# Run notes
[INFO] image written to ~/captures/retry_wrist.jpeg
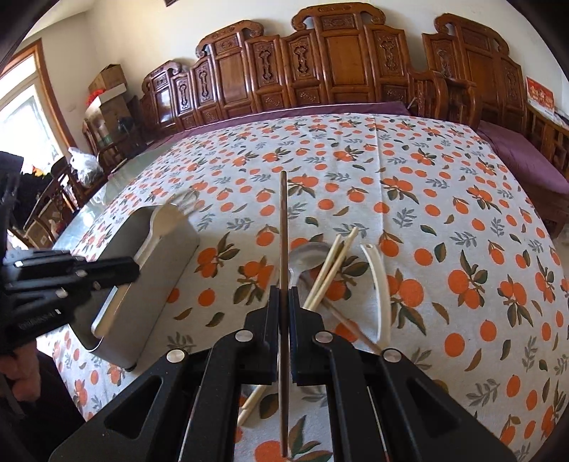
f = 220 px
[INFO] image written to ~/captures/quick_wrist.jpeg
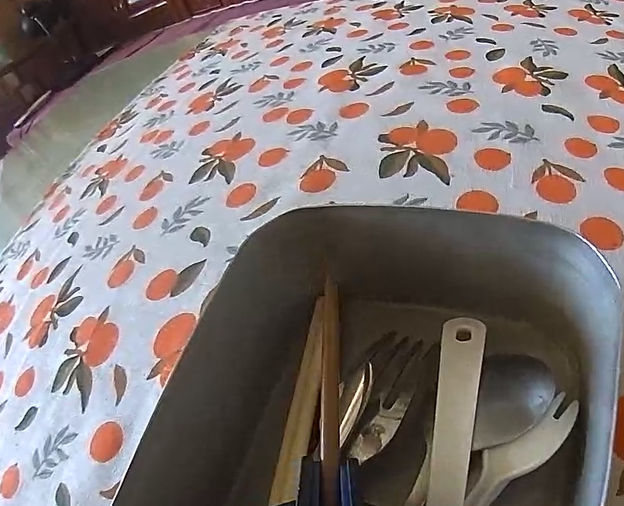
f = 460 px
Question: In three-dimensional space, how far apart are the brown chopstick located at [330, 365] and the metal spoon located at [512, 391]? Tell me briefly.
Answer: Somewhere around 2.4 inches.

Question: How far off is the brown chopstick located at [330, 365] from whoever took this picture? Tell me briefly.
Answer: Roughly 5.5 inches from the viewpoint.

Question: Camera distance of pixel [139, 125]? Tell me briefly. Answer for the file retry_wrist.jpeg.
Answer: Looks like 60.1 inches.

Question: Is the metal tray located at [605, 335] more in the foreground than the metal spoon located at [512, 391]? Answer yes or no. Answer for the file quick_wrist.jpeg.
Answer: Yes.

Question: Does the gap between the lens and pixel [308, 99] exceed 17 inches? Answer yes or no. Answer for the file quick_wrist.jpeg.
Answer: No.

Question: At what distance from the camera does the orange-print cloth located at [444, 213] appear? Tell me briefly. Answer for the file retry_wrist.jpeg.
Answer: Somewhere near 8.5 inches.

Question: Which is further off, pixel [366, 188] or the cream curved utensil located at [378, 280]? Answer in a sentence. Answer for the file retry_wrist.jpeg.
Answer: Pixel [366, 188] is the farther one.

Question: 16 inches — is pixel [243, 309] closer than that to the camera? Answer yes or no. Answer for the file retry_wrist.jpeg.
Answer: Yes.

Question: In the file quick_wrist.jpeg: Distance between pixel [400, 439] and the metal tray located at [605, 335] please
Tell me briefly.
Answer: roughly 2.8 inches

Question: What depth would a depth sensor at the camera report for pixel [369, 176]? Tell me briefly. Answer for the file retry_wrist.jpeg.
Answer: 11.5 inches or so.

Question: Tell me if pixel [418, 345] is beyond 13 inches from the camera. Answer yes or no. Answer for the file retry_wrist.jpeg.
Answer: No.

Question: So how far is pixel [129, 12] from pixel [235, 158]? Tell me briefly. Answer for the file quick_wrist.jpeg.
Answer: Straight line: 62.3 inches.

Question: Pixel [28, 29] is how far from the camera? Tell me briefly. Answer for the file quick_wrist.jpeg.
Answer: About 52.9 inches.

